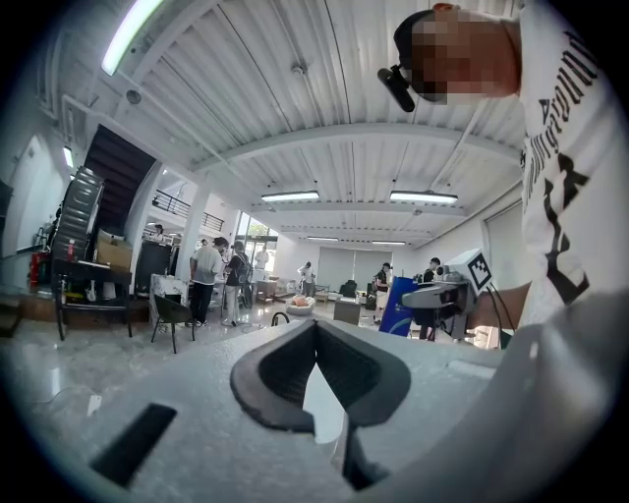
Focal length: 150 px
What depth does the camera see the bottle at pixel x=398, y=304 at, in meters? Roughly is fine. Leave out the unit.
0.22
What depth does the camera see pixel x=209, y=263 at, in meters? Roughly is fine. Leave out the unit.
2.09
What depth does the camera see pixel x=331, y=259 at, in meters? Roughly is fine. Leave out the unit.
5.21
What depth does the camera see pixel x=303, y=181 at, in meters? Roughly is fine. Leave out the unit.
2.71
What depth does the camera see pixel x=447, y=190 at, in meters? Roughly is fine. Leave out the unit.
2.16
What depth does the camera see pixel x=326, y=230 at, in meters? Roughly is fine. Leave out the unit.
4.92
